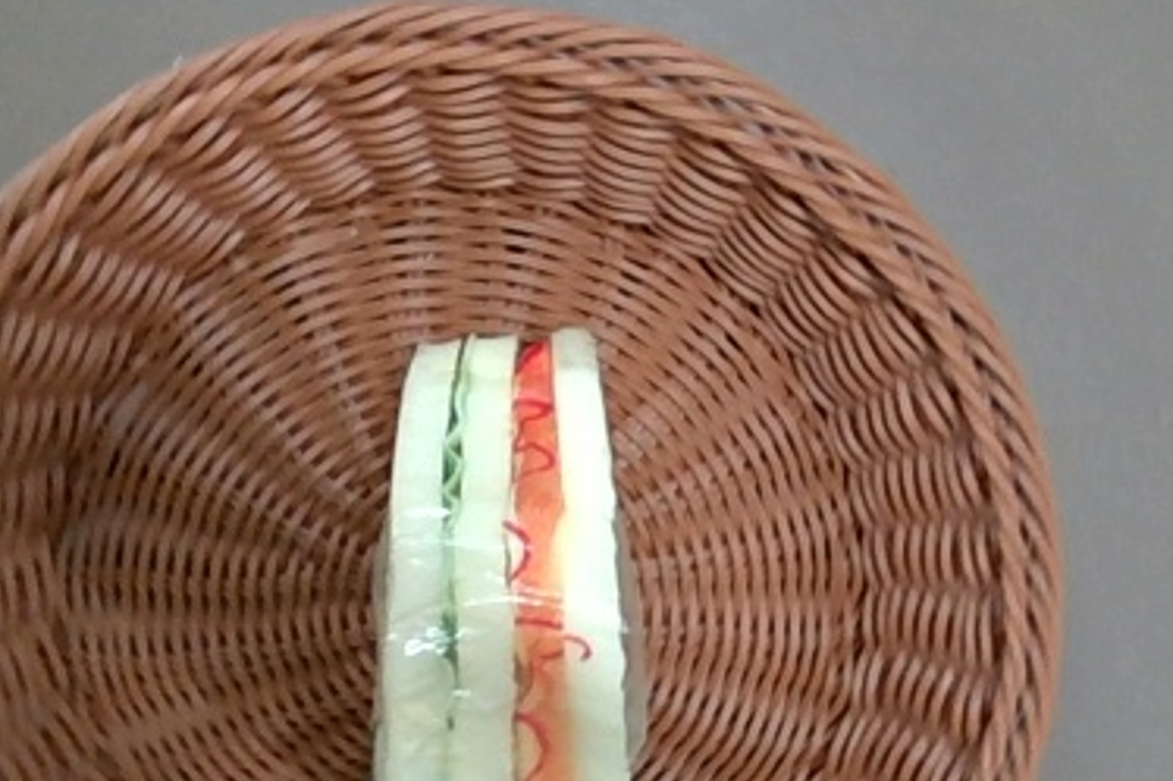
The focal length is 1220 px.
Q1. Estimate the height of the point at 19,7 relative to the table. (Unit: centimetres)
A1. 0.0 cm

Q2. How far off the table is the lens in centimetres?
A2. 33.7 cm

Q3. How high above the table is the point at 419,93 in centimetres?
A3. 4.5 cm

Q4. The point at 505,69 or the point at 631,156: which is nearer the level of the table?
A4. the point at 631,156

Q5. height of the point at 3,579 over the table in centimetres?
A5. 2.5 cm

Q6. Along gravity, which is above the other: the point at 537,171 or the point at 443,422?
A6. the point at 443,422

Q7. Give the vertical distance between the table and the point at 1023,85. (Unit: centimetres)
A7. 0.0 cm

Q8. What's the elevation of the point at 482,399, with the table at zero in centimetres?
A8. 5.2 cm

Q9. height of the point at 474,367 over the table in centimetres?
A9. 4.4 cm

